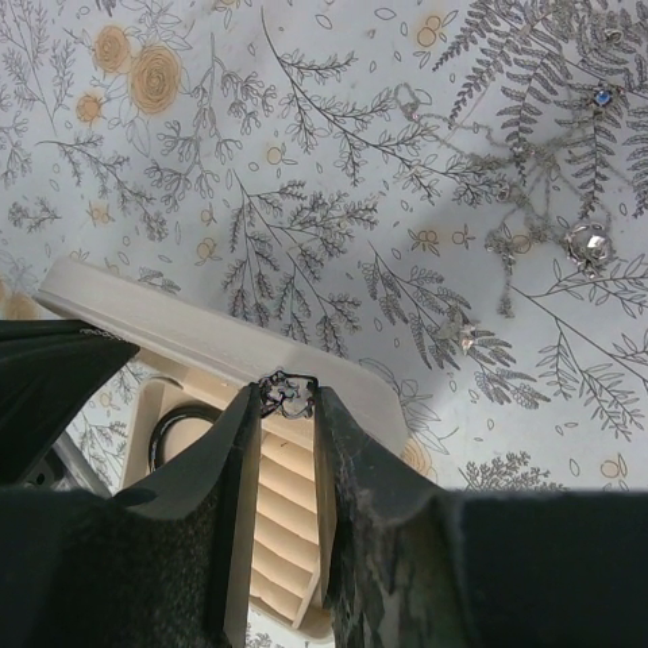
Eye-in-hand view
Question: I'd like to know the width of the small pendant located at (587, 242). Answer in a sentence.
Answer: The true width of the small pendant located at (587, 242) is 0.8 inches.

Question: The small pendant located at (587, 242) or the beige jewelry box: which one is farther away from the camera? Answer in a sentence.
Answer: In terms of distance to the camera, between the small pendant located at (587, 242) and the beige jewelry box the larger belongs to the small pendant.

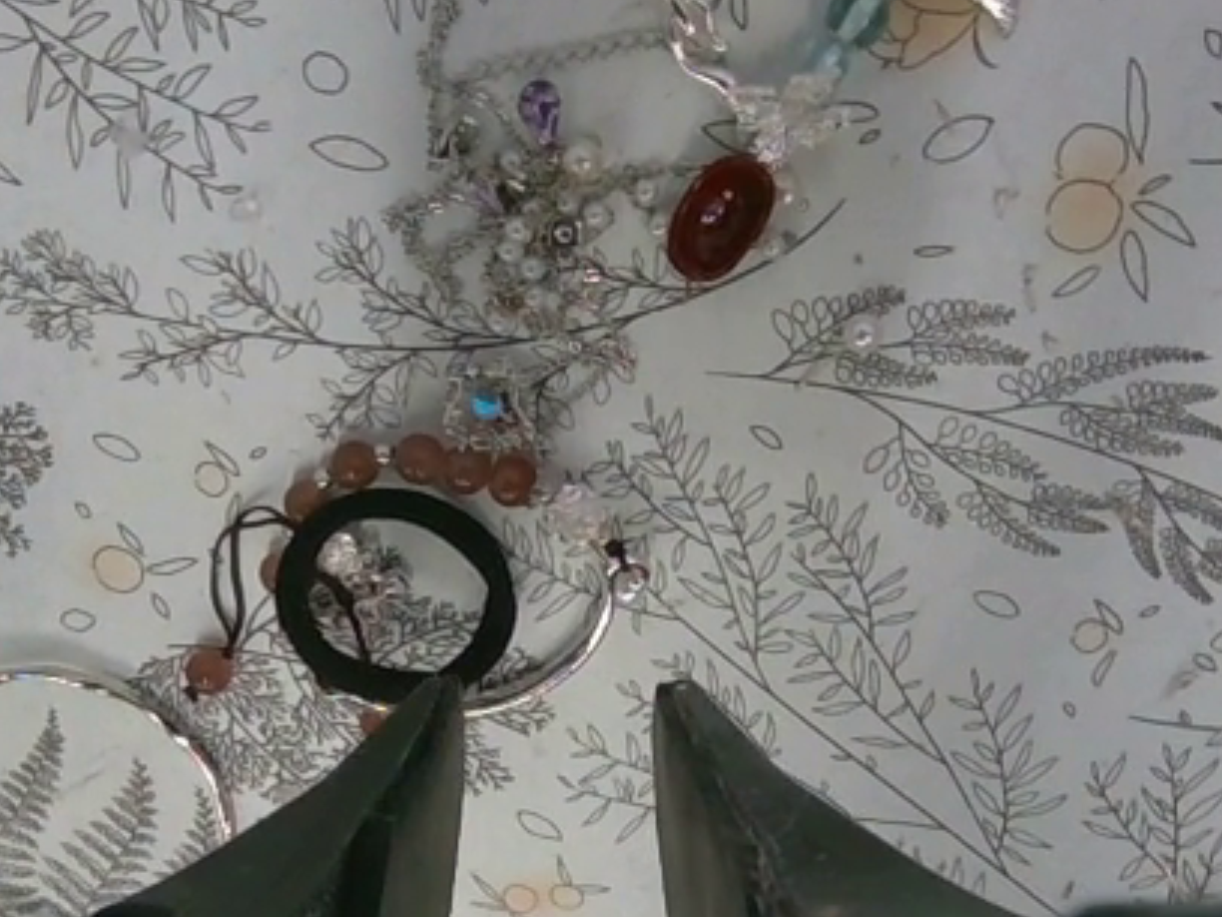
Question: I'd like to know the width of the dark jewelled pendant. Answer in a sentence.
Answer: The true width of the dark jewelled pendant is 0.5 inches.

